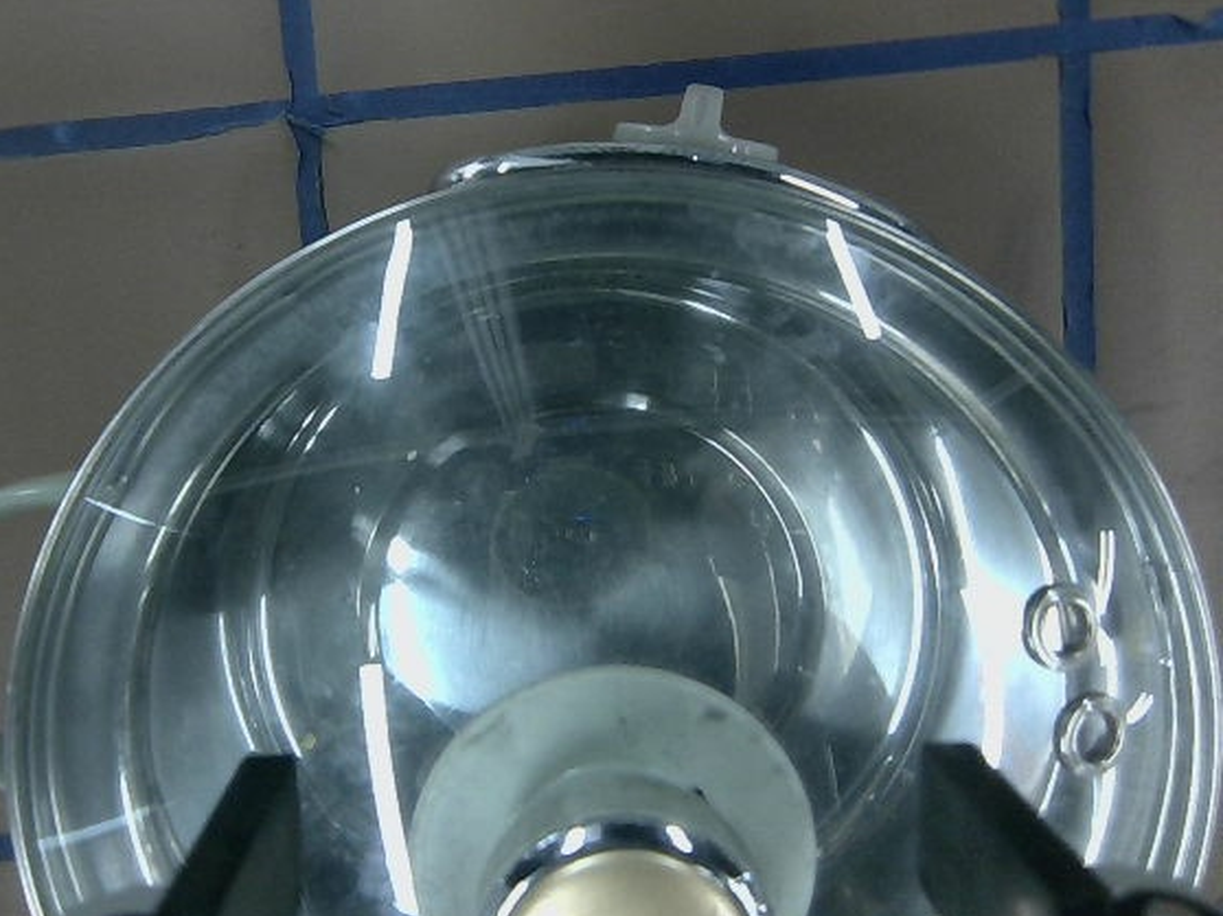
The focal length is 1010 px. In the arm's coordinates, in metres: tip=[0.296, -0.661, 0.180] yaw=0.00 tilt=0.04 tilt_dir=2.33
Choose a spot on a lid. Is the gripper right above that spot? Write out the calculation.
Lid: pixel (676, 505)
Where the gripper would land: (603, 774)
Error right in the image ≈ 0.025 m
Error up in the image ≈ 0.023 m
Image right, in the arm's axes = (cos(yaw), sin(yaw)) = (cos(0.00), sin(0.00)) = (1.000, 0.000)
Image up, in the arm's axes = (-sin(yaw), cos(yaw)) = (0.000, 1.000)
Move = error right × image right + error up × image up = 0.025 × (1.000, 0.000) + 0.023 × (0.000, 1.000) = (0.025, 0.023) m
Target = tip + move = (0.296, -0.661) + (0.025, 0.023) = (0.321, -0.638) m
Length of the move = √(0.025² + 0.023²) = 0.034 m
Lined up (within 0.02 m)? 0.034 ≥ 0.02, so no
